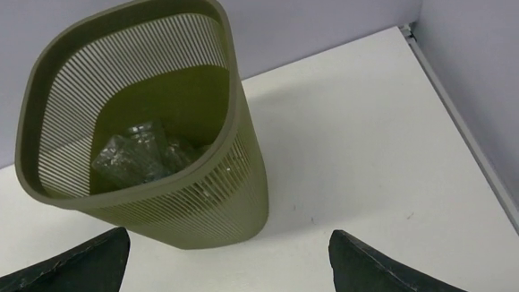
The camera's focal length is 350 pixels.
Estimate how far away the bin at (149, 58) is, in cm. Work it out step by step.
Real size ~ 29.3 cm
Opposite edges: (101, 13), (157, 239)
Size in pixels = sqrt((157 - 101)**2 + (239 - 13)**2) = 233 px
Distance from the camera = focal length * real size / size in pixels = 350 * 29.3 / 233 = 44.0 cm
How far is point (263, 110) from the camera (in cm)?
68.1
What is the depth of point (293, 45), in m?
0.670
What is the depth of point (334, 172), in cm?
59.6
